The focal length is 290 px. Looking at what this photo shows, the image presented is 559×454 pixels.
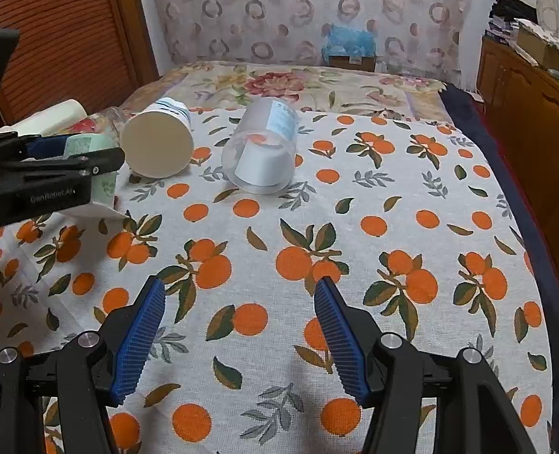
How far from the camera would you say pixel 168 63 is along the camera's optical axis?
6.659 feet

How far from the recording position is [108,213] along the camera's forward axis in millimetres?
214

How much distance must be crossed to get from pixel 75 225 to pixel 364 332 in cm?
26.2

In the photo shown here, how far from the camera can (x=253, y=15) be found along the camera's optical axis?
1673mm

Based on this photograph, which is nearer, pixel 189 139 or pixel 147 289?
pixel 147 289

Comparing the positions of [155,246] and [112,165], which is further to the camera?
[155,246]

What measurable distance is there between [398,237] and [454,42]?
208.9 cm

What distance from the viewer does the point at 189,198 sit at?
0.247 m

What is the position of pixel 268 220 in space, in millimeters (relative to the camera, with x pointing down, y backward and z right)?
(-5, -225, -8)

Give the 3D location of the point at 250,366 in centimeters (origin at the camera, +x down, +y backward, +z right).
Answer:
(7.7, -14.9, -1.4)

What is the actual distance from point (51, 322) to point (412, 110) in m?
1.146

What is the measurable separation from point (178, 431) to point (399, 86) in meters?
1.356

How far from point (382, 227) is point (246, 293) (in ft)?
0.366

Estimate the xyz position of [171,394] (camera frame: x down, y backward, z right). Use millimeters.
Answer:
(94, -136, -56)

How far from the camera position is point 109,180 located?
0.202 m

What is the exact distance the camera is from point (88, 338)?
0.069 meters

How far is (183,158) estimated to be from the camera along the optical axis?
26.1cm

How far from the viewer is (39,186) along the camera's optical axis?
11.3cm

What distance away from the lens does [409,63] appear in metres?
1.667

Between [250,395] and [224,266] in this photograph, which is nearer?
[250,395]

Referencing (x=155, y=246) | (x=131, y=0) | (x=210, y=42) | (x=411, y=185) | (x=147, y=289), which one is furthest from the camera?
(x=210, y=42)

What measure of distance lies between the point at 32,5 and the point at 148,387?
118.8 centimetres

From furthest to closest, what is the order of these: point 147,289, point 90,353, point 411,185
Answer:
point 411,185, point 147,289, point 90,353
